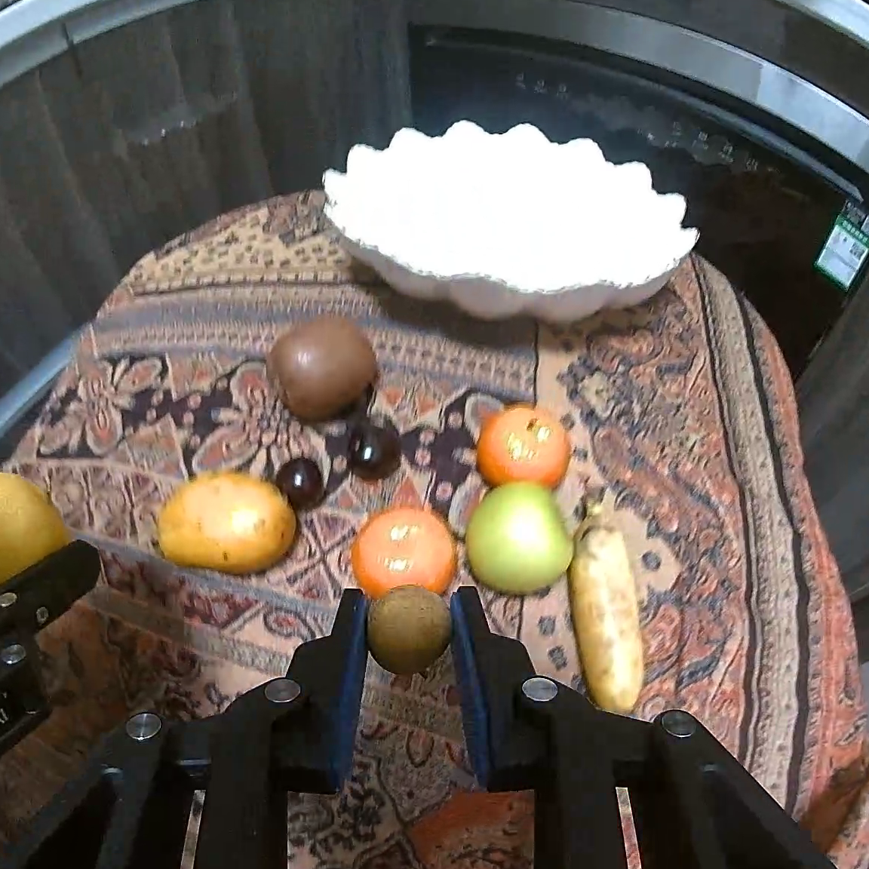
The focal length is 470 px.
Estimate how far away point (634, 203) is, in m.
0.32
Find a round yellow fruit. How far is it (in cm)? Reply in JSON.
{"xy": [231, 523], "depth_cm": 20.2}
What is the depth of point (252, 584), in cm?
22.0
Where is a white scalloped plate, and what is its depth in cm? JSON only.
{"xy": [508, 223], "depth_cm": 35.5}
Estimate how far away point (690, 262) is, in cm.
34.2
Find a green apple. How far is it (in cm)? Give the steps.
Position in the image: (516, 540)
Edges: (495, 488), (536, 591)
Apparent span = √((536 - 495)² + (591 - 488)²) = 111 px
Real span ≈ 4.8 cm
Depth = focal length · real span / apparent span = 470 · 4.8 / 111 = 20.3 cm
